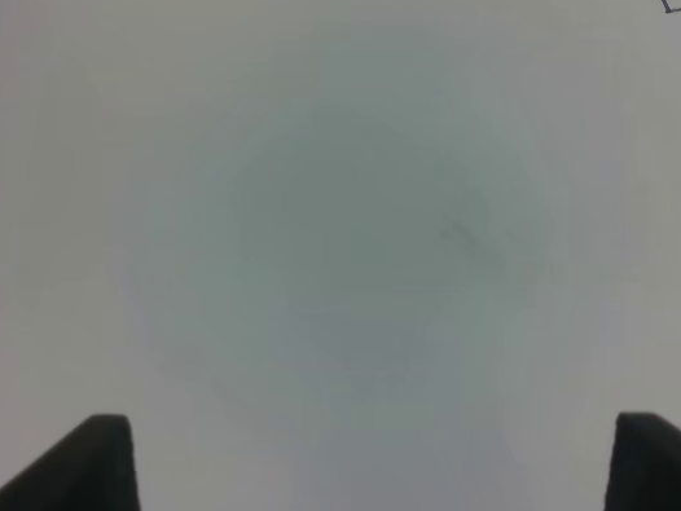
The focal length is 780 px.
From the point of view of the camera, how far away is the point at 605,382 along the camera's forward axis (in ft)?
1.238

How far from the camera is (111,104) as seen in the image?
494 mm

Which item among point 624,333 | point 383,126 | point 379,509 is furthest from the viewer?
point 383,126

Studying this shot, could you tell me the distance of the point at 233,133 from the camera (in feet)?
1.555

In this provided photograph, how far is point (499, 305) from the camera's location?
402 mm

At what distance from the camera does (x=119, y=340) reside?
409mm

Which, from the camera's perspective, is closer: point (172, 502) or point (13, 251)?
point (172, 502)

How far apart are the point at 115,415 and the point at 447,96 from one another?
0.861ft

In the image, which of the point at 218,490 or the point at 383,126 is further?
the point at 383,126

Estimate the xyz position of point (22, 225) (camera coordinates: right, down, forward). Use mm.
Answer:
(-179, -17, 451)

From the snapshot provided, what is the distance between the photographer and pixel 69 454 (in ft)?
0.343

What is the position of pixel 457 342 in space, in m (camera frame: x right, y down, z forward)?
(0.059, 0.044, 0.394)

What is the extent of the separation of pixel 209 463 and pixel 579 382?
18.1 cm

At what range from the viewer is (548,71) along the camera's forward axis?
48.0 cm

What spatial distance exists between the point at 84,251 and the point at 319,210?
0.131 meters

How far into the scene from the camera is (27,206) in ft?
1.502

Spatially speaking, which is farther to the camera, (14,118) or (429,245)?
(14,118)

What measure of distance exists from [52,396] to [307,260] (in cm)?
14.5

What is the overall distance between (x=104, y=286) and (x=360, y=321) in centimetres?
14.0

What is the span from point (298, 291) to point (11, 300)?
0.154 meters

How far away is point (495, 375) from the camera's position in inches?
15.10

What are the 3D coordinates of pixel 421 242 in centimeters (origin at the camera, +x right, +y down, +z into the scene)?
(4.4, -0.7, 42.5)

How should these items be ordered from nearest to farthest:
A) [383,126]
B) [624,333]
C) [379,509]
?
1. [379,509]
2. [624,333]
3. [383,126]
